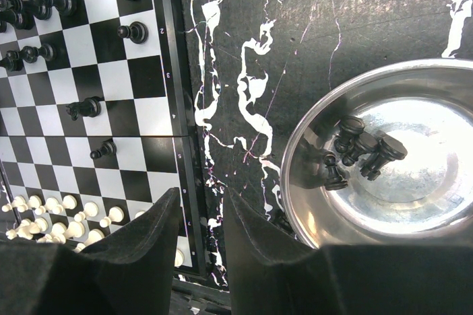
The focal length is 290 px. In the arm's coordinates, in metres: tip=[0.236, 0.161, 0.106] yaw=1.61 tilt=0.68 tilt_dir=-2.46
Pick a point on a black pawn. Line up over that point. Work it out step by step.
Black pawn: pixel (351, 124)
Where the gripper would land: (254, 147)
Gap right in the picture ~ 0.065 m
Gap up in the picture ~ 0.026 m
Picture right, in the arm's axes = (cos(yaw), sin(yaw)) = (cos(1.61), sin(1.61)) = (-0.039, 0.999)
Picture up, in the arm's axes = (-sin(yaw), cos(yaw)) = (-0.999, -0.039)
Move = gap right * picture right + gap up * picture up = 0.065 * (-0.039, 0.999) + 0.026 * (-0.999, -0.039) = (-0.029, 0.064) m
Target = tip + move = (0.236, 0.161) + (-0.029, 0.064) = (0.207, 0.225) m
Distance to move = sqrt((-0.029)**2 + 0.064**2) = 0.070 m
Lined up before moving (within 0.02 m)? 0.070 >= 0.02, so no
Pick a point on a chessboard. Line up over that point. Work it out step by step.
Chessboard: pixel (109, 68)
Where the gripper would land: (254, 147)
Gap right in the picture ~ -0.122 m
Gap up in the picture ~ 0.057 m
Picture right, in the arm's axes = (cos(yaw), sin(yaw)) = (cos(1.61), sin(1.61)) = (-0.039, 0.999)
Picture up, in the arm's axes = (-sin(yaw), cos(yaw)) = (-0.999, -0.039)
Move = gap right * picture right + gap up * picture up = -0.122 * (-0.039, 0.999) + 0.057 * (-0.999, -0.039) = (-0.052, -0.124) m
Target = tip + move = (0.236, 0.161) + (-0.052, -0.124) = (0.184, 0.037) m
Distance to move = sqrt((-0.052)**2 + (-0.124)**2) = 0.134 m
Lined up before moving (within 0.02 m)? 0.134 >= 0.02, so no
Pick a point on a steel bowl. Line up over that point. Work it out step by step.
Steel bowl: pixel (418, 99)
Where the gripper would land: (254, 147)
Gap right in the picture ~ 0.100 m
Gap up in the picture ~ 0.044 m
Picture right, in the arm's axes = (cos(yaw), sin(yaw)) = (cos(1.61), sin(1.61)) = (-0.039, 0.999)
Picture up, in the arm's axes = (-sin(yaw), cos(yaw)) = (-0.999, -0.039)
Move = gap right * picture right + gap up * picture up = 0.100 * (-0.039, 0.999) + 0.044 * (-0.999, -0.039) = (-0.048, 0.098) m
Target = tip + move = (0.236, 0.161) + (-0.048, 0.098) = (0.188, 0.259) m
Distance to move = sqrt((-0.048)**2 + 0.098**2) = 0.109 m
Lined up before moving (within 0.02 m)? 0.109 >= 0.02, so no
